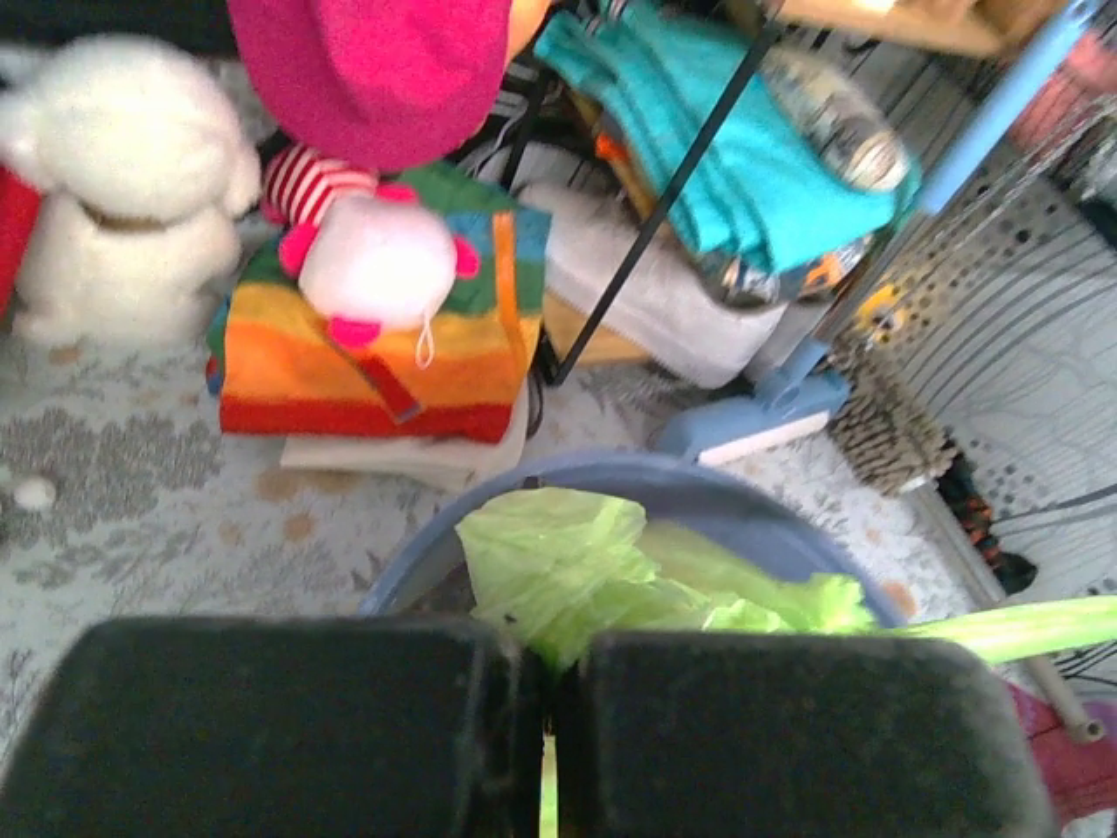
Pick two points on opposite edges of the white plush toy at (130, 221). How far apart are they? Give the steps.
Real size ≈ 21.0 cm
Opposite edges: (130, 35), (130, 343)
Size in pixels = 343 - 35 = 308 px
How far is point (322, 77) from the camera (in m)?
0.431
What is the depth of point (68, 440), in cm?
47.0
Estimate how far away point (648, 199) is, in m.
0.496
